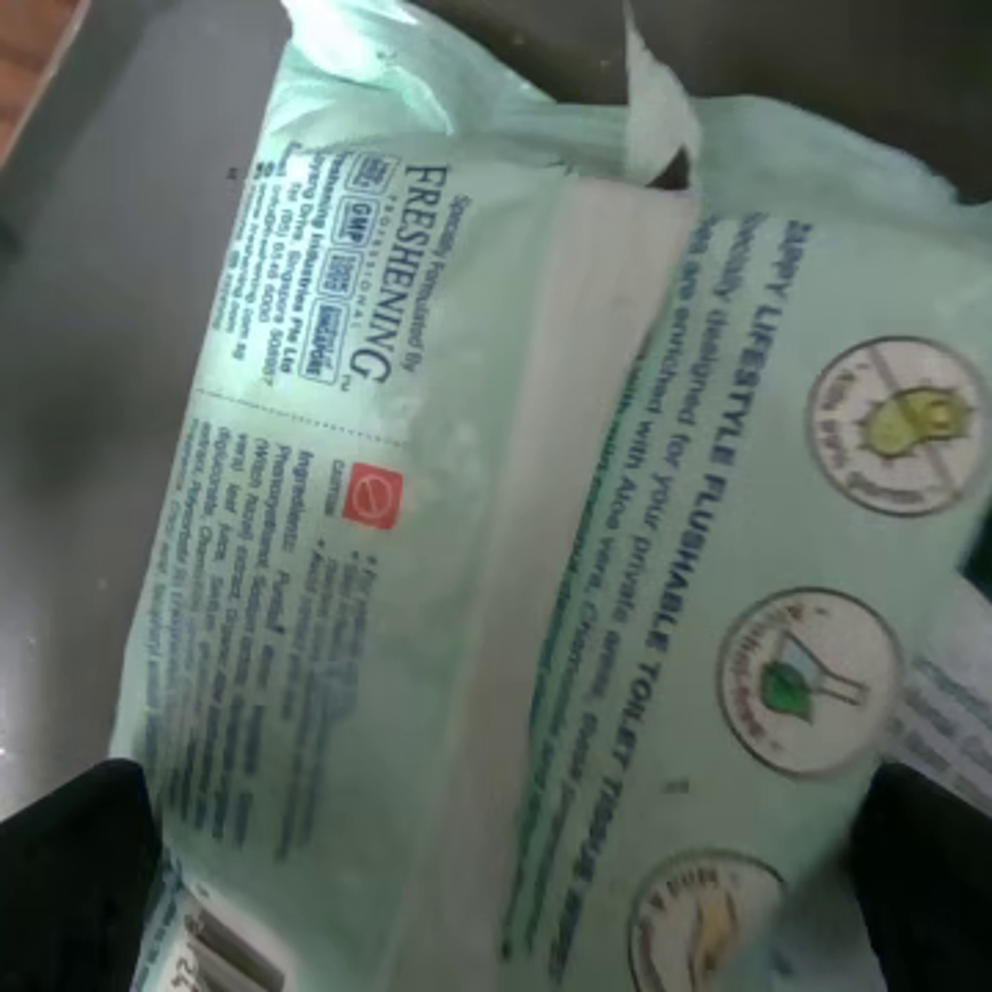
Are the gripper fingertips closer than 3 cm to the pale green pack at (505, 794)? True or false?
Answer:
true
